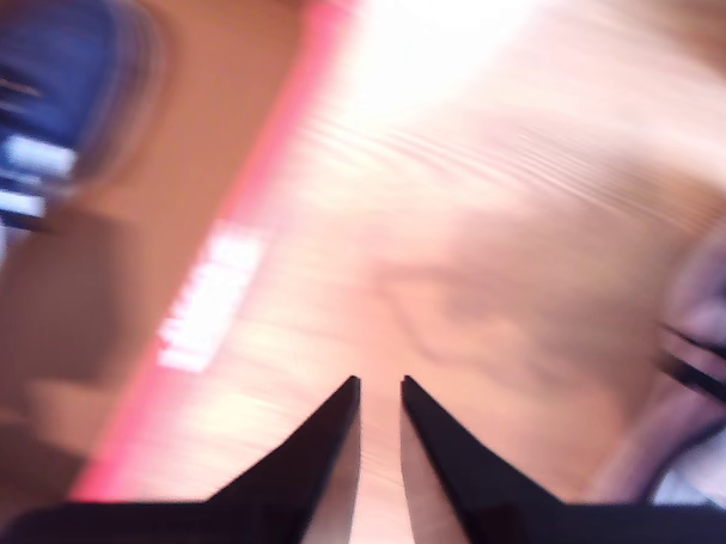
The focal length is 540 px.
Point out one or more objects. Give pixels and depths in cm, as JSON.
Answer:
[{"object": "boxed shoe", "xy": [42, 97], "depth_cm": 27.8}]

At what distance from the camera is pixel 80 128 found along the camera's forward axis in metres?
0.295

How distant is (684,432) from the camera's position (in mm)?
328

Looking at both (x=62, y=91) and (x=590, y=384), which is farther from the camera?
(x=590, y=384)

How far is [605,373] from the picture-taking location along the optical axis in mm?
350

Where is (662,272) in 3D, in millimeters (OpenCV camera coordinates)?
(194, 0, 353)

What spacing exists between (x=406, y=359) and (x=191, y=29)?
0.794 feet

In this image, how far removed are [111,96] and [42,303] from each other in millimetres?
128

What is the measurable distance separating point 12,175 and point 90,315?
0.091 m

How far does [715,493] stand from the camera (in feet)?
1.073

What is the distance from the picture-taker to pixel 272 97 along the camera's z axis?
13.25 inches

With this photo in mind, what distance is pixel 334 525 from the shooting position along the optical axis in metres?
0.094

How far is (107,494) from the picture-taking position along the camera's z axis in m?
0.328

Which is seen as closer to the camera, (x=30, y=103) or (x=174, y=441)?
(x=30, y=103)

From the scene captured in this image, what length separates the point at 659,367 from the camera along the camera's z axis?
35.2 centimetres

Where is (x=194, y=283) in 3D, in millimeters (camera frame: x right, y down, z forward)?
(-103, 7, 333)

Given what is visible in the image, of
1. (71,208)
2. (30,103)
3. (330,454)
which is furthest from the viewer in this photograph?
(71,208)
